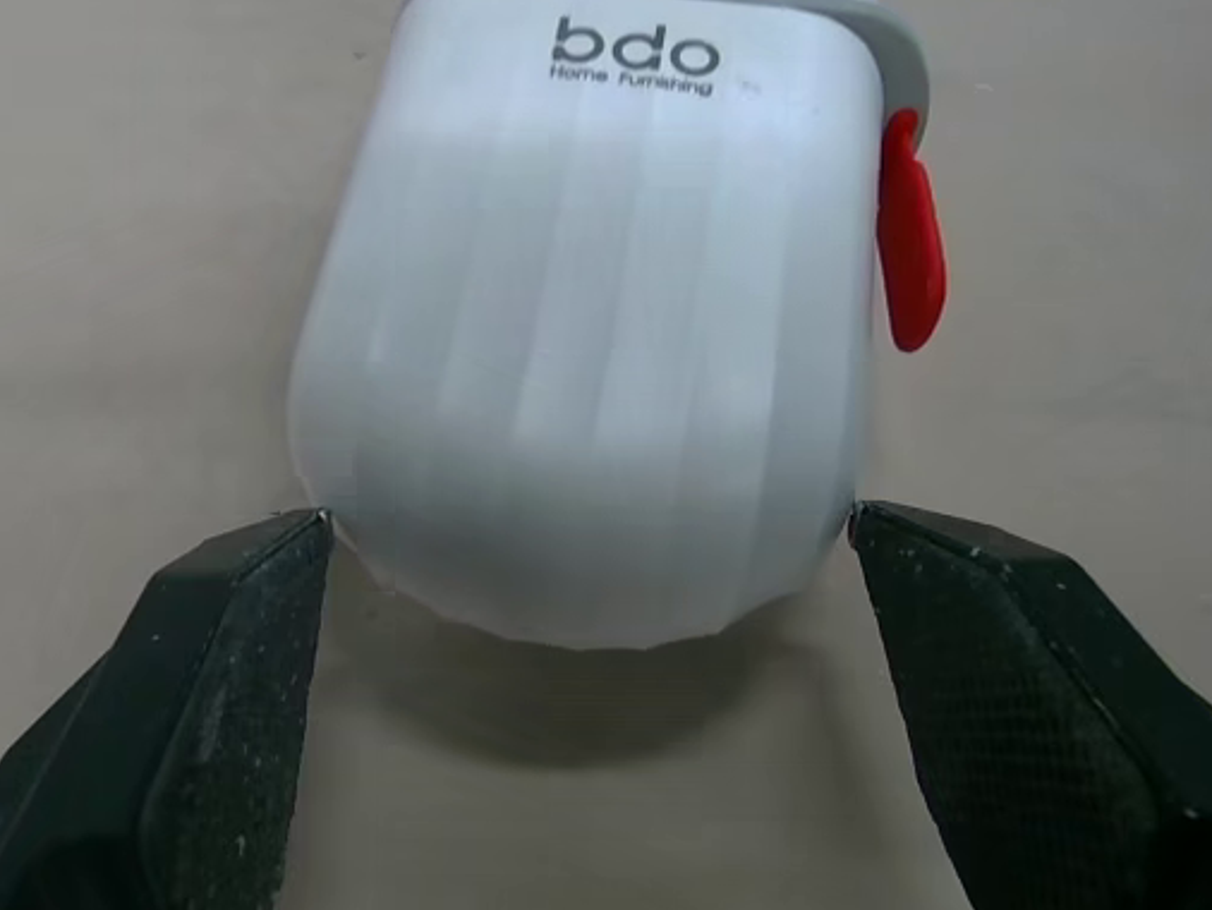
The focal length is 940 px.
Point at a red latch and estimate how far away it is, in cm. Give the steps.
Position in the image: (913, 259)
Edges: (892, 119), (925, 342)
Size in the image = √((925 - 892)² + (342 - 119)²) = 225 px
True size ≈ 3.0 cm
Distance from the camera = focal length × true size / size in the image = 940 × 3.0 / 225 = 12.5 cm
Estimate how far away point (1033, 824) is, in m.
0.07
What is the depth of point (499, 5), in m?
0.11
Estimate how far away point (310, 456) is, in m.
0.09
